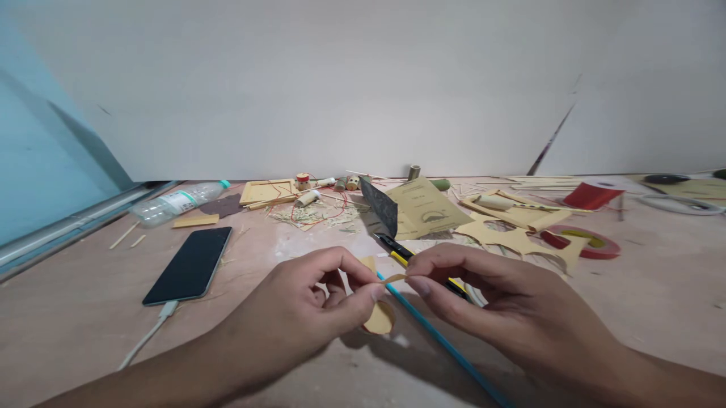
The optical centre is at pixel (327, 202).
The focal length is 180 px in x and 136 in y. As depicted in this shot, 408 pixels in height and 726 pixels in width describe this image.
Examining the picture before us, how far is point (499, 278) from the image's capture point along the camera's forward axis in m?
0.117

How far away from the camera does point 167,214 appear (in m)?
0.403

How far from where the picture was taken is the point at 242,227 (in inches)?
14.44

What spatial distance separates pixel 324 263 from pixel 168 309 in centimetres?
23.7

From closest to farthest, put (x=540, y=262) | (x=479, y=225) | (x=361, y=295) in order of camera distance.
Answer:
(x=361, y=295), (x=540, y=262), (x=479, y=225)

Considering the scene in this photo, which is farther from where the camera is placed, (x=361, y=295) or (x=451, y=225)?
(x=451, y=225)

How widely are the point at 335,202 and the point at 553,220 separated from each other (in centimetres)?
41.2

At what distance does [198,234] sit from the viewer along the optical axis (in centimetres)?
33.7

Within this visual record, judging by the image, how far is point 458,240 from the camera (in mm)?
309

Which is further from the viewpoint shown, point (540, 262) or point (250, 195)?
point (250, 195)

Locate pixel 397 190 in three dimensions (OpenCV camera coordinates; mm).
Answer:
(170, -38, 438)

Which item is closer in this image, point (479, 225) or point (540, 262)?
point (540, 262)

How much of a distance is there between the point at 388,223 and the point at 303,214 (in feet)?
0.587

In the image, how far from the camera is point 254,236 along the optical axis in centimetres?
34.2

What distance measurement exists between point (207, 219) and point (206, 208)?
0.066m

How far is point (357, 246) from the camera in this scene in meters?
0.303

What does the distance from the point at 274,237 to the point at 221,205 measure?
0.715ft

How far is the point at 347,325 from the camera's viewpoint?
11.8cm

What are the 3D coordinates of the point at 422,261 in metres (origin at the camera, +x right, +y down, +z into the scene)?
(0.073, 0.060, 0.138)

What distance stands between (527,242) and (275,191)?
0.514m

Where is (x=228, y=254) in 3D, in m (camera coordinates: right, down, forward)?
(-0.169, 0.118, 0.306)

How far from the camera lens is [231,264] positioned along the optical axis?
0.285 meters

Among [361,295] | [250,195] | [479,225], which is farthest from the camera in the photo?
[250,195]
